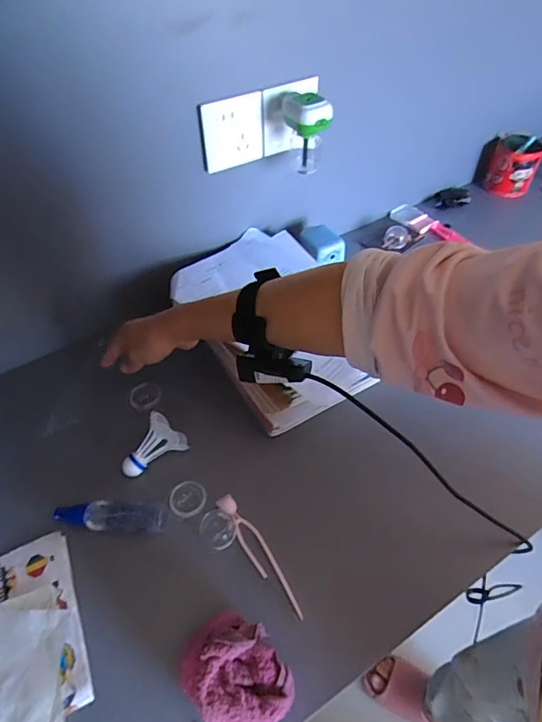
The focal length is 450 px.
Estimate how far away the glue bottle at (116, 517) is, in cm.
50.4
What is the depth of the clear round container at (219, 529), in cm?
48.6
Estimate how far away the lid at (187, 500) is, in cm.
50.0
